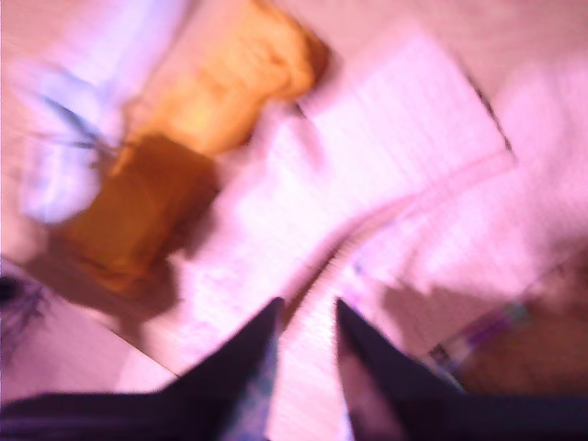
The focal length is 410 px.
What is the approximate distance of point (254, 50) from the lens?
0.261 meters

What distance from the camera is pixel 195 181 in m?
0.285

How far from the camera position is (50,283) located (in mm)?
319

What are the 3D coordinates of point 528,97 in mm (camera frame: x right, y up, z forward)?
(112, 61, 204)

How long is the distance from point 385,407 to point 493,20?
253 millimetres

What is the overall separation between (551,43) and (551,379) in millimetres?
180

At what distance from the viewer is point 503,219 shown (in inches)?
7.85

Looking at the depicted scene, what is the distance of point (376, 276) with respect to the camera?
0.195 m

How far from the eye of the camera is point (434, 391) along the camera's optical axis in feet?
0.255

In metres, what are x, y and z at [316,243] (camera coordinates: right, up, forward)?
(0.009, -0.011, 0.231)

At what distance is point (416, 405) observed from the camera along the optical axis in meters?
0.062

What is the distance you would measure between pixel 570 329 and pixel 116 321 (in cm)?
27.3

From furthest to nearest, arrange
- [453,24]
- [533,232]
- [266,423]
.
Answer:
1. [453,24]
2. [533,232]
3. [266,423]

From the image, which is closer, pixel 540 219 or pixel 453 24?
pixel 540 219

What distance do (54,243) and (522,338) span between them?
0.327 m

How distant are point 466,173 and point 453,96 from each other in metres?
0.057

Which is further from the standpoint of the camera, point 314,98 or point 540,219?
point 314,98

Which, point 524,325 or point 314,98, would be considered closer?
point 524,325

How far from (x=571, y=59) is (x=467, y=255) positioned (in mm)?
110

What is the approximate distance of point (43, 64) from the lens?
384 millimetres

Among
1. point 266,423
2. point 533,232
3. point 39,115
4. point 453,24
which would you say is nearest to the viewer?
point 266,423

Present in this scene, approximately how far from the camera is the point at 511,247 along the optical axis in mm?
199

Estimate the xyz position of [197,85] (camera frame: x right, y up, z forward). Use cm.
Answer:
(-6.9, 9.1, 27.7)
